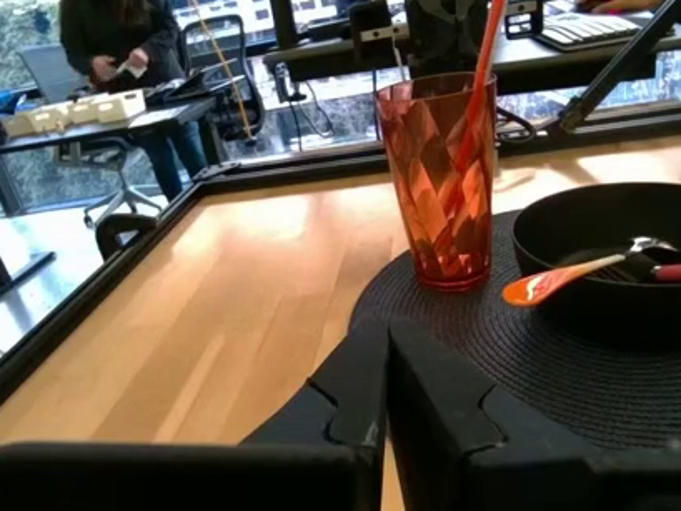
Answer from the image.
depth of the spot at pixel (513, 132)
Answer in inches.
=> Roughly 31 inches.
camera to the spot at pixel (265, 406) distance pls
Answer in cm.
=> Estimated at 37 centimeters.
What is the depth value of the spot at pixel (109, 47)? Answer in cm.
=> Roughly 260 centimeters from the viewpoint.
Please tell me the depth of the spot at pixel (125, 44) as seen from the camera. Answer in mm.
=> Maybe 2597 millimeters.
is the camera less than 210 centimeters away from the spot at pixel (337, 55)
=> Yes.
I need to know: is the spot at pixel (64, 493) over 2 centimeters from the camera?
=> Yes.
